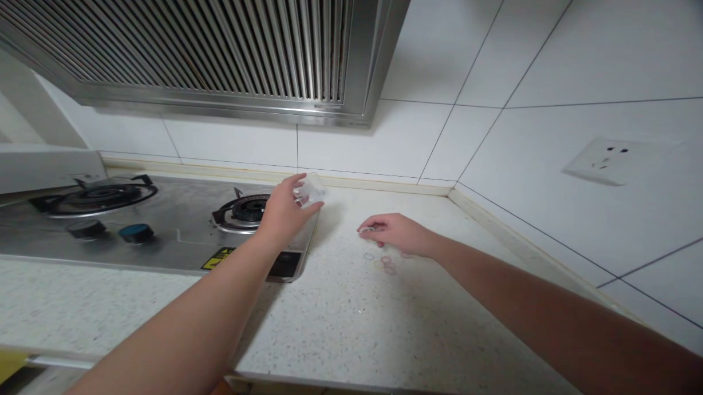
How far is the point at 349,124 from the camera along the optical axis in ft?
1.704

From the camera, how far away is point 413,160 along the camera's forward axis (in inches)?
25.13

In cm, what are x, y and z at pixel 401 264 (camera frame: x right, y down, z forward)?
(9.6, 17.3, 36.2)

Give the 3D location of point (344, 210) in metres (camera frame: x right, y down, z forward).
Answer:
(-0.022, 0.051, 0.514)

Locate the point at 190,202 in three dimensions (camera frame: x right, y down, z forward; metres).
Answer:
(-0.452, 0.018, 0.464)

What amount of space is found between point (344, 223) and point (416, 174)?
0.393m

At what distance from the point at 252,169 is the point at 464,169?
76.3 centimetres

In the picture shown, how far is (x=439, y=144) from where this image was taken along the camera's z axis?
0.598 meters

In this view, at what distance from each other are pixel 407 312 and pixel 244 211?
421mm

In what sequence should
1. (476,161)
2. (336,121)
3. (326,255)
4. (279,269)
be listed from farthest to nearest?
(476,161) > (336,121) > (326,255) > (279,269)

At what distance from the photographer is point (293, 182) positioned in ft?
0.906

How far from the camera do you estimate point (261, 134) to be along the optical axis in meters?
0.572

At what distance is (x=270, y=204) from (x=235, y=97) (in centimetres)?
46.4

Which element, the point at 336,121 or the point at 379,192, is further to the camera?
the point at 379,192

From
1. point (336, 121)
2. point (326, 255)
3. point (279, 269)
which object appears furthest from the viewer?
point (336, 121)

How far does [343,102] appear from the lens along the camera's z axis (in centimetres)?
46.0

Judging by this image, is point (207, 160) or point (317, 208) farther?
point (207, 160)

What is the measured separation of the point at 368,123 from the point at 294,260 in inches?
19.73

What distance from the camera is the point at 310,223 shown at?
0.436m

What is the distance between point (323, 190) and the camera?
59.0cm

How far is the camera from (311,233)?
41.0 centimetres

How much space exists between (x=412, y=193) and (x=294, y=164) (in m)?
0.457
